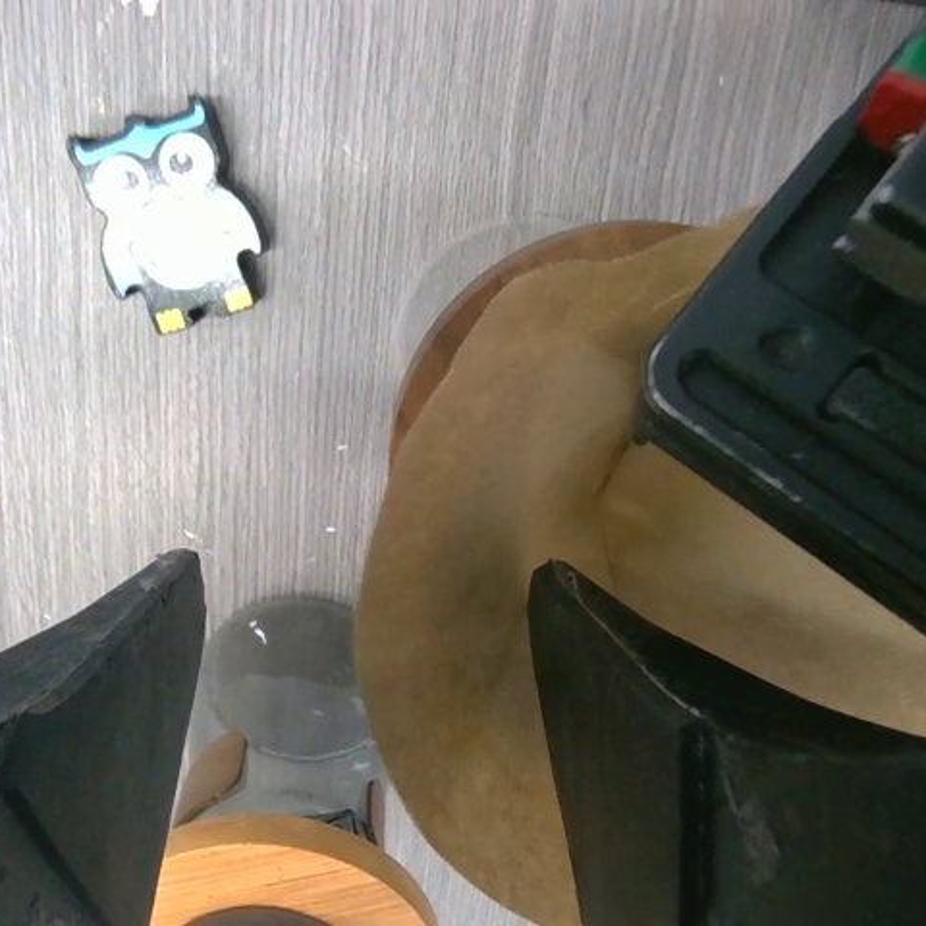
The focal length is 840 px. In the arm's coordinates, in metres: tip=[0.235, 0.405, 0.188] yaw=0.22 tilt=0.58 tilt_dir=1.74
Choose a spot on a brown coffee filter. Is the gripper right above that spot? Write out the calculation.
Brown coffee filter: at (525, 487)
Where the gripper would land: (355, 386)
Gap right in the image ≈ 0.028 m
Gap up in the image ≈ 0.018 m (as if seen from straight overhead; perspective puts the point's pixel below the landing spot)
Image right, in the arm's axes = (cos(yaw), sin(yaw)) = (cos(0.22), sin(0.22)) = (0.976, 0.218)
Image up, in the arm's axes = (-sin(yaw), cos(yaw)) = (-0.218, 0.976)
Move = gap right × image right + gap up × image up = 0.028 × (0.976, 0.218) + 0.018 × (-0.218, 0.976) = (0.023, 0.024) m
Target = tip + move = (0.235, 0.405) + (0.023, 0.024) = (0.258, 0.429) m
Distance to move = √(0.023² + 0.024²) = 0.033 m
Lined up (within 0.02 m)? 0.033 ≥ 0.02, so no
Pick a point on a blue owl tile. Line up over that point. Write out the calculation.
Blue owl tile: at (184, 230)
Where the gripper would land: (355, 386)
Gap right in the image ≈ -0.057 m
Gap up in the image ≈ 0.058 m
Image right, in the arm's axes = (cos(yaw), sin(yaw)) = (cos(0.22), sin(0.22)) = (0.976, 0.218)
Image up, in the arm's axes = (-sin(yaw), cos(yaw)) = (-0.218, 0.976)
Move = gap right × image right + gap up × image up = -0.057 × (0.976, 0.218) + 0.058 × (-0.218, 0.976) = (-0.068, 0.044) m
Target = tip + move = (0.235, 0.405) + (-0.068, 0.044) = (0.167, 0.449) m
Distance to move = √((-0.068)² + 0.044²) = 0.081 m
Lined up to begin with (within 0.02 m)? 0.081 ≥ 0.02, so no
